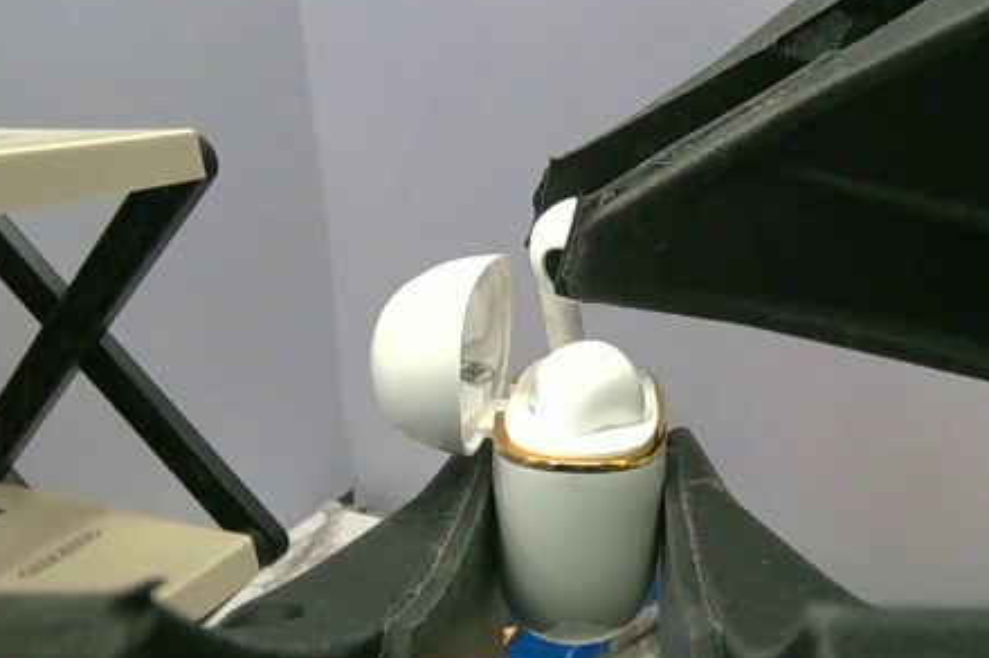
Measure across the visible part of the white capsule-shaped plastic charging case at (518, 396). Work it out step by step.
Real size ≈ 5.1 cm
Endpoints: (436, 267), (646, 594)
Size in the image = √((646 − 436)² + (594 − 267)²) = 389 px
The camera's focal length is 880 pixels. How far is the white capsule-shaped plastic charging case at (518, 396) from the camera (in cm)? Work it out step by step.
Distance = focal length × real size / size in the image = 880 × 5.1 / 389 = 11.5 cm
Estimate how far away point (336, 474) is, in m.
0.98
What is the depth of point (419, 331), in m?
0.11
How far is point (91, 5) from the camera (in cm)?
65.6
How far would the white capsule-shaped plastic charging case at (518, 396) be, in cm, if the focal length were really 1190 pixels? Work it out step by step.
Distance = focal length × real size / size in the image = 1190 × 5.1 / 389 = 15.6 cm
